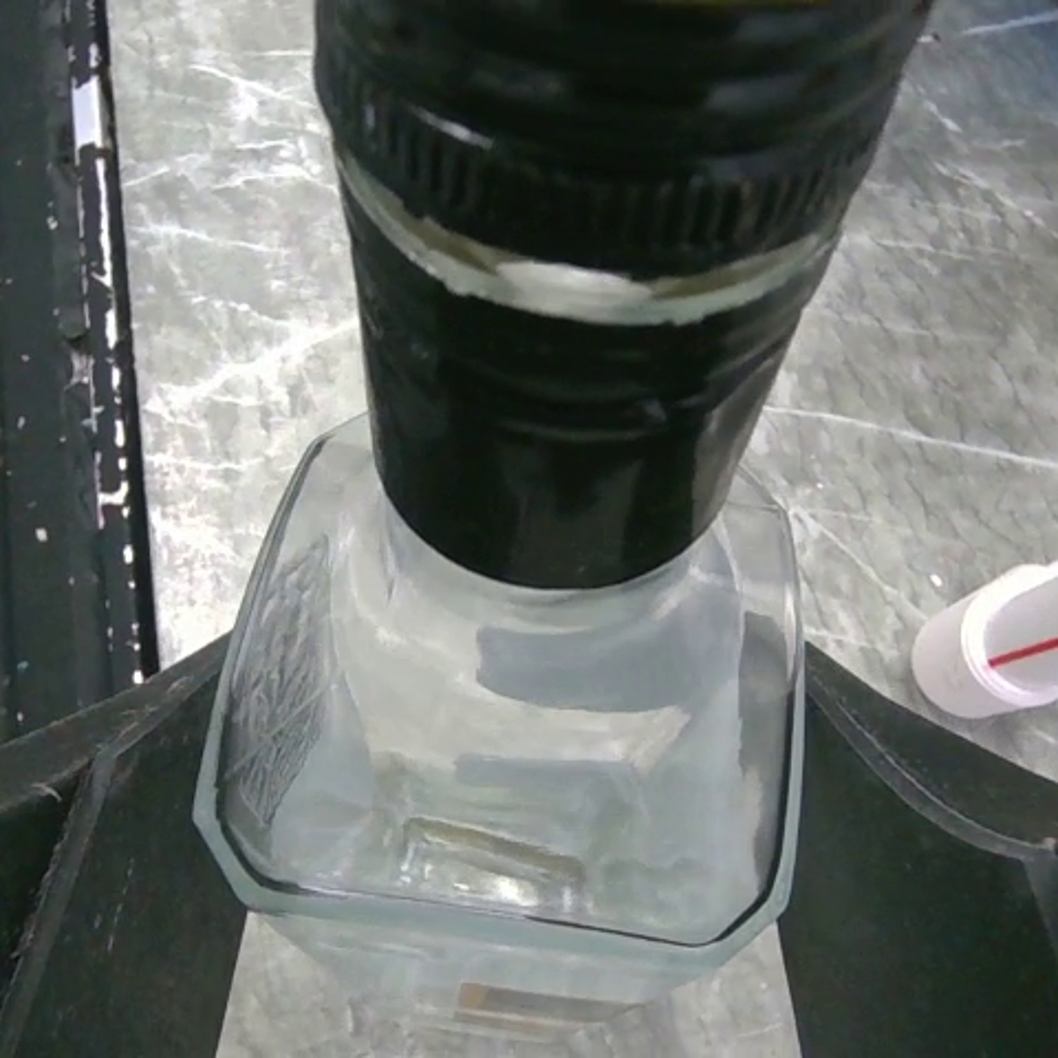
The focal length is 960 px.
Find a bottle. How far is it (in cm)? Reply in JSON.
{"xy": [497, 794], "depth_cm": 10.1}
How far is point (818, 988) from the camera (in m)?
0.11
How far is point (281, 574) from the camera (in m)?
0.12
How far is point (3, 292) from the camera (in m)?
0.34
